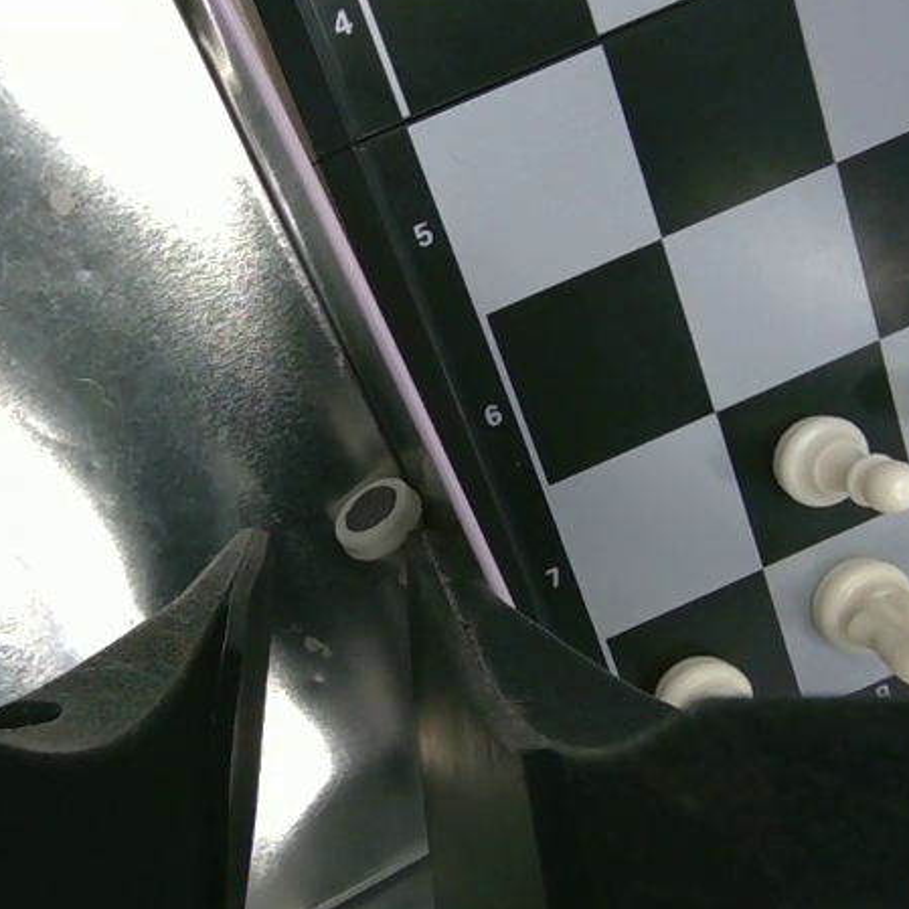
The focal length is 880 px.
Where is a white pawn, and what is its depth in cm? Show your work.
Location: (829, 472)
Endpoints: (846, 497), (852, 424)
Size in pixels = sqrt((852 - 846)^2 + (497 - 424)^2) = 73 px
Real size ≈ 1.2 cm
Distance from the camera = focal length * real size / size in pixels = 880 * 1.2 / 73 = 14.5 cm
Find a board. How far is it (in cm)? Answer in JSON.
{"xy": [812, 171], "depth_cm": 14.3}
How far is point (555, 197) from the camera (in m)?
0.14
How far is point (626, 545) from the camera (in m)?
0.15
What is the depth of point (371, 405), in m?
0.15
